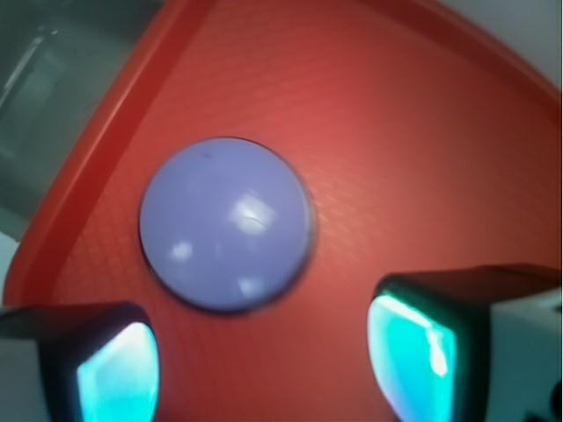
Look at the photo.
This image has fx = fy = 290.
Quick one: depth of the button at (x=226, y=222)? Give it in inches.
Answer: 4.6
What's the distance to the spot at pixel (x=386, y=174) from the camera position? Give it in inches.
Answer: 6.4
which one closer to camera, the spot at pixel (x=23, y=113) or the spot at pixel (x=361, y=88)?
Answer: spot at pixel (x=361, y=88)
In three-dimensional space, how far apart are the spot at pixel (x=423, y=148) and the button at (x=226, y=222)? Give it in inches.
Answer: 5.0
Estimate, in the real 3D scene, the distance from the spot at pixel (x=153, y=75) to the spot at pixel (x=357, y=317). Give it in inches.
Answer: 6.6
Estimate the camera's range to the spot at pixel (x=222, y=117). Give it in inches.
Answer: 6.2
